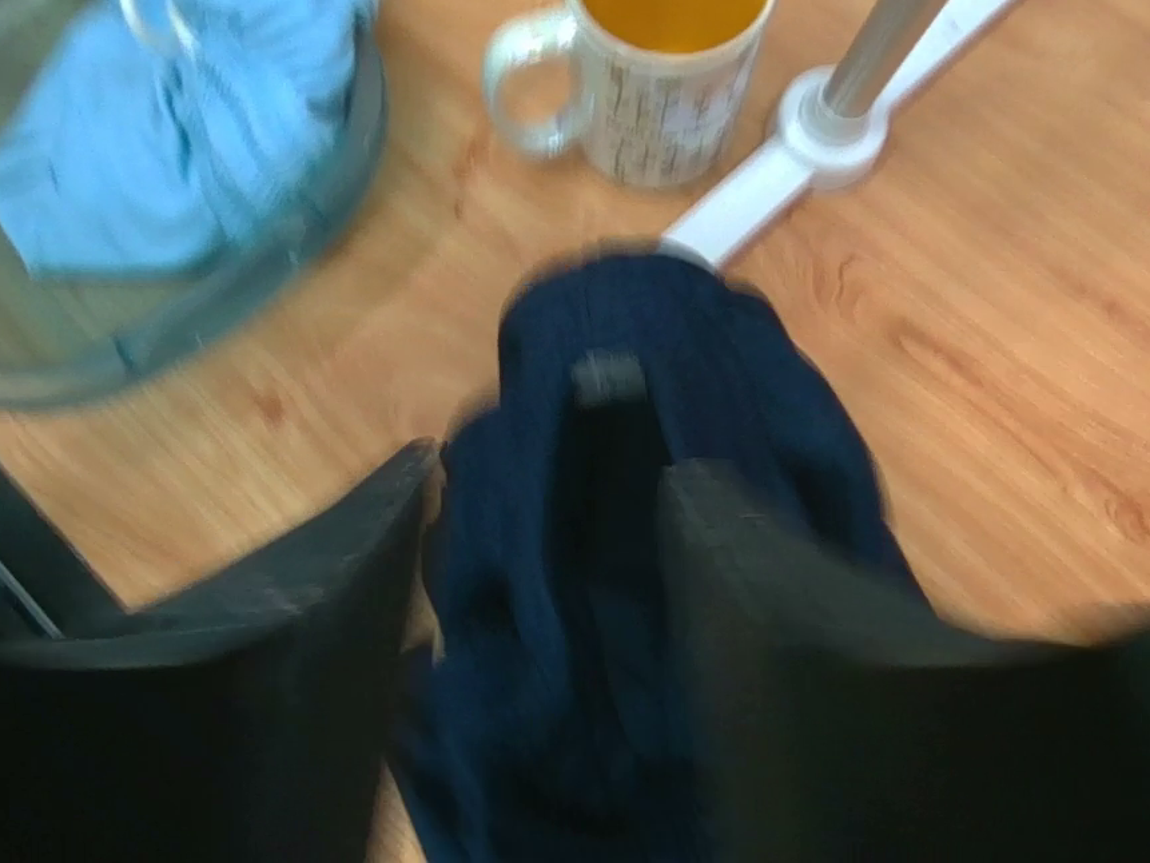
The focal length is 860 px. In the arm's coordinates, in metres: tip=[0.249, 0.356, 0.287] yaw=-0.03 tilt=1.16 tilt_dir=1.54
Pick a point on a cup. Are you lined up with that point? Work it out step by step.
Cup: at (656, 26)
Going straight down, the gripper lands at: (563, 572)
Error right in the picture ≈ 0.046 m
Error up in the picture ≈ 0.248 m
Picture right, in the arm's axes = (cos(yaw), sin(yaw)) = (cos(-0.03), sin(-0.03)) = (1.000, -0.030)
Picture up, in the arm's axes = (-sin(yaw), cos(yaw)) = (0.030, 1.000)
Move = error right * picture right + error up * picture up = 0.046 * (1.000, -0.030) + 0.248 * (0.030, 1.000) = (0.053, 0.247) m
Target = tip + move = (0.249, 0.356) + (0.053, 0.247) = (0.302, 0.603) m
Length of the move = sqrt(0.053^2 + 0.247^2) = 0.253 m
Lined up (within 0.02 m)? 0.253 >= 0.02, so no
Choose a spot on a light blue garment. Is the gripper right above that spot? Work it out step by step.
Light blue garment: at (158, 146)
Going straight down, the gripper lands at: (563, 572)
Error right in the picture ≈ -0.203 m
Error up in the picture ≈ 0.208 m
Picture right, in the arm's axes = (cos(yaw), sin(yaw)) = (cos(-0.03), sin(-0.03)) = (1.000, -0.030)
Picture up, in the arm's axes = (-sin(yaw), cos(yaw)) = (0.030, 1.000)
Move = error right * picture right + error up * picture up = -0.203 * (1.000, -0.030) + 0.208 * (0.030, 1.000) = (-0.197, 0.214) m
Target = tip + move = (0.249, 0.356) + (-0.197, 0.214) = (0.052, 0.570) m
Length of the move = sqrt((-0.197)^2 + 0.214^2) = 0.291 m
Lined up (within 0.02 m)? 0.291 >= 0.02, so no
